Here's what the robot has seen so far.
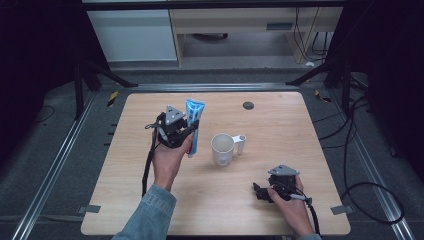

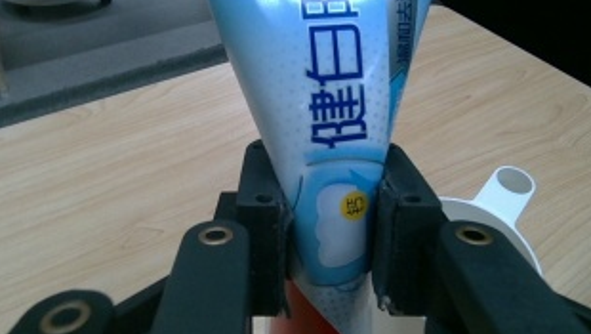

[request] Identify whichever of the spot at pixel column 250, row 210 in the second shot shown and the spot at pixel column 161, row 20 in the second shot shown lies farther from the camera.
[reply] the spot at pixel column 161, row 20 in the second shot shown
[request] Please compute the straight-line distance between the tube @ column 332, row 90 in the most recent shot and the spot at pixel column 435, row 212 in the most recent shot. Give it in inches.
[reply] roughly 1.2 in
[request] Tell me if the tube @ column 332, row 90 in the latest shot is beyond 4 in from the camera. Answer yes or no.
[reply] no
